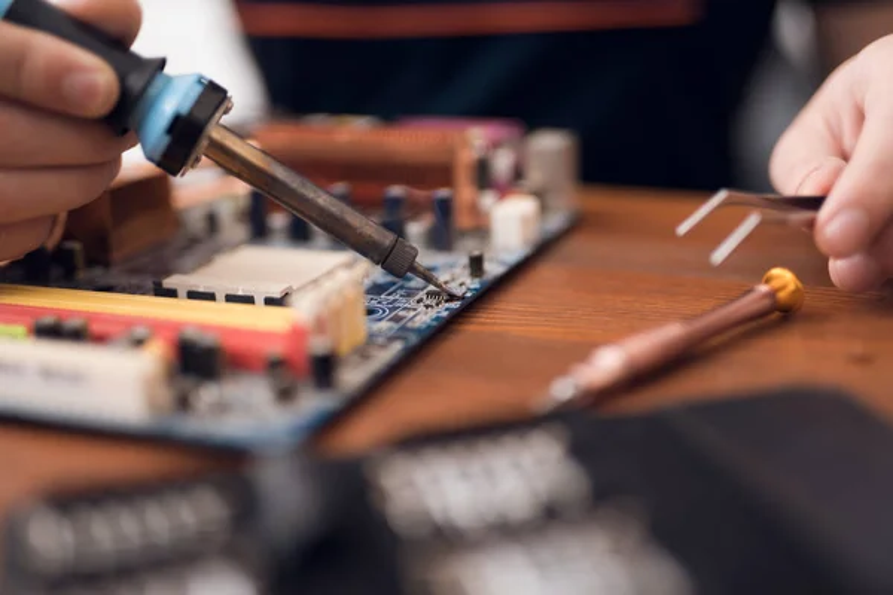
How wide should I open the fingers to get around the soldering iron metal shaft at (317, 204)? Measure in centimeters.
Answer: 0.9 cm.
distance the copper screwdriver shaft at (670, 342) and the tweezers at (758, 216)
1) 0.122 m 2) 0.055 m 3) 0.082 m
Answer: 2) 0.055 m
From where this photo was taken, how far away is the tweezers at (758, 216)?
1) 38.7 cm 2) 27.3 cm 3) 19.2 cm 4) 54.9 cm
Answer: 1) 38.7 cm
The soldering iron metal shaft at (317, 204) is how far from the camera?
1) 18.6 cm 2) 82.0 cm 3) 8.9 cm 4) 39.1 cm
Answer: 4) 39.1 cm
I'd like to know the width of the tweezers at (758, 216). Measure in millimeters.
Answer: 11 mm.
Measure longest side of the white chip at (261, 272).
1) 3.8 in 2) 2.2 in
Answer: 2) 2.2 in
